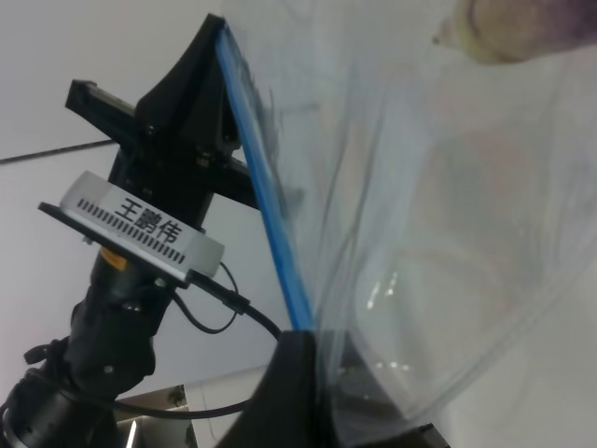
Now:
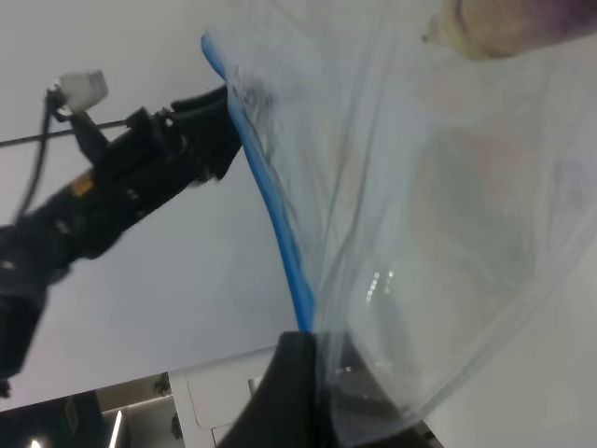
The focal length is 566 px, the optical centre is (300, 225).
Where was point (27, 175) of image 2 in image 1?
[46, 187]
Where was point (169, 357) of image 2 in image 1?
[184, 368]
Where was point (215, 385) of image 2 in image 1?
[230, 396]
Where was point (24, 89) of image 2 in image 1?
[44, 103]
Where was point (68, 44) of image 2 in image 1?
[87, 59]
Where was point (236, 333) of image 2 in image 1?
[251, 345]
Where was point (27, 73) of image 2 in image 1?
[47, 87]
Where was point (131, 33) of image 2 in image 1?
[149, 47]
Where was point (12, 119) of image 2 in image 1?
[32, 133]
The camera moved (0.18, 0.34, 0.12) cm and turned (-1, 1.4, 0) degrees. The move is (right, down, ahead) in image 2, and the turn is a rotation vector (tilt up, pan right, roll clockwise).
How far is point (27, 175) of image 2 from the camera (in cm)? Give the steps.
In image 1: (46, 187)
Lens distortion: small
Without the rotation = (46, 187) rotated by (1, -1.4, 0) degrees = (29, 177)
Parallax in x = 29 − 27 = 2 px, too small to triangulate
Depth by eye ≈ 78.3 cm
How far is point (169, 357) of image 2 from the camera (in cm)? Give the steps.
In image 1: (184, 368)
Lens distortion: small
Without the rotation = (184, 368) rotated by (1, -1.4, 0) degrees = (170, 358)
Parallax in x = 170 − 169 = 1 px, too small to triangulate
Depth by eye ≈ 86.1 cm
